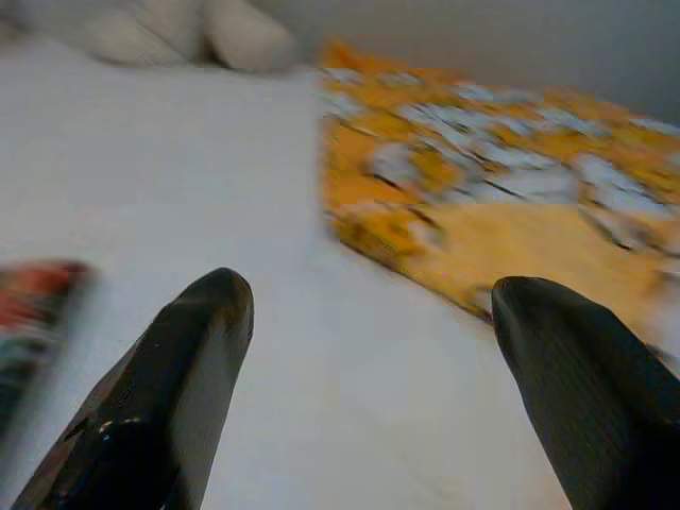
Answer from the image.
Point <582, 427> from point <585, 222>, distance? Measure in inches. 15.0
Please estimate how far point <172, 205> lies from point <139, 254>. Measure in inches. 3.8
Tell me whether point <587, 361> is closer to the camera than point <172, 205>. Yes
I'd like the distance from the camera to point <139, 254>. Measure in inches. 14.9
Between point <582, 427> and point <525, 198>, how much farther out is the latter? Measure in inches. 17.5
Straight-line distance, point <587, 361> to point <155, 216>? Measure in inches. 17.3
Need depth of point <585, 222> from the camera. Measure in inches. 15.6
